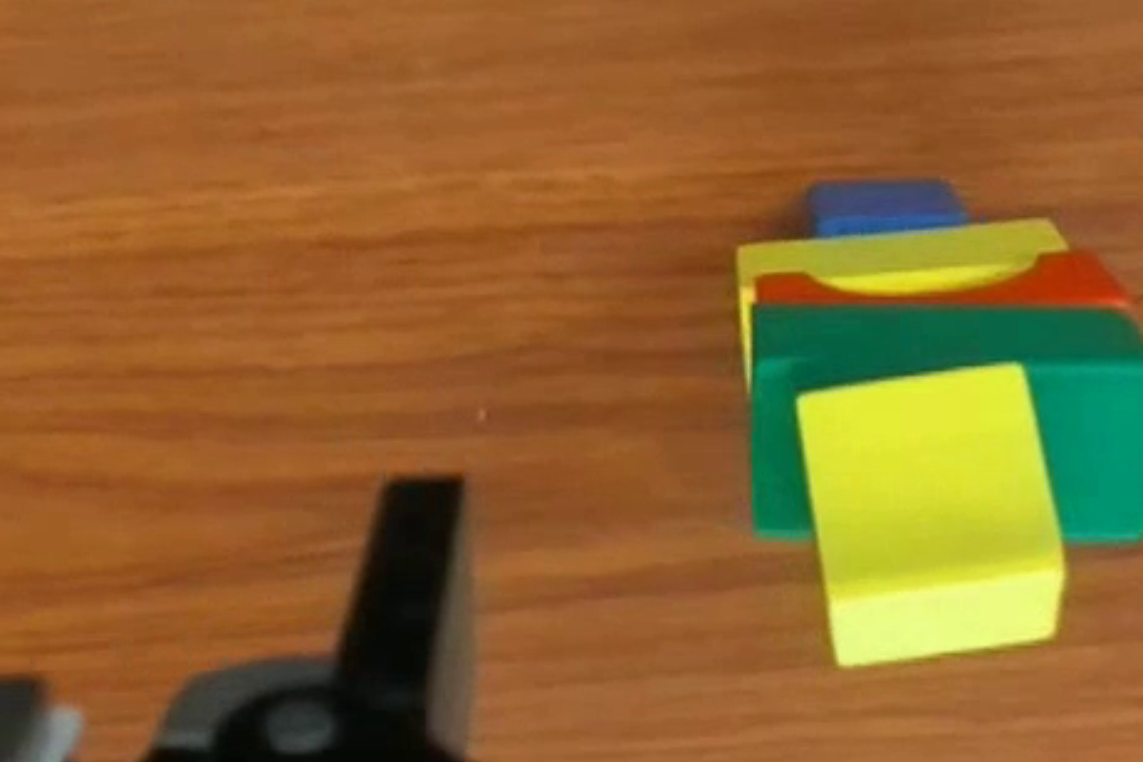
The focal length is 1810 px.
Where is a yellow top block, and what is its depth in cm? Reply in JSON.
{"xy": [943, 565], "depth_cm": 20.6}
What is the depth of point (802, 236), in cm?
37.2
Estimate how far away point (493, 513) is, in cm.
39.4
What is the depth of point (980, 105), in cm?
36.2
